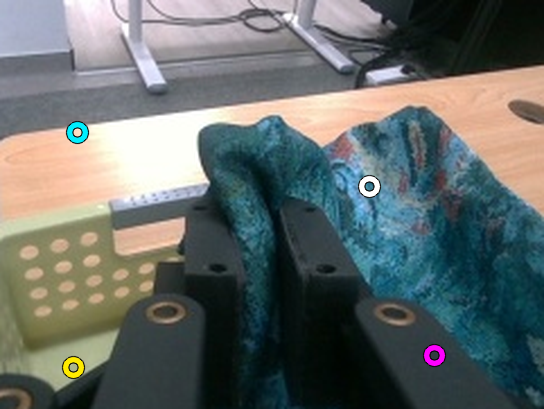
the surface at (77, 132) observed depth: 0.41 metres
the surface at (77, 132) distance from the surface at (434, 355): 0.41 metres
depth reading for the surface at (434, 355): 0.07 metres
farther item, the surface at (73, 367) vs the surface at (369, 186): the surface at (73, 367)
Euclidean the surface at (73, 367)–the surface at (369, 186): 0.19 metres
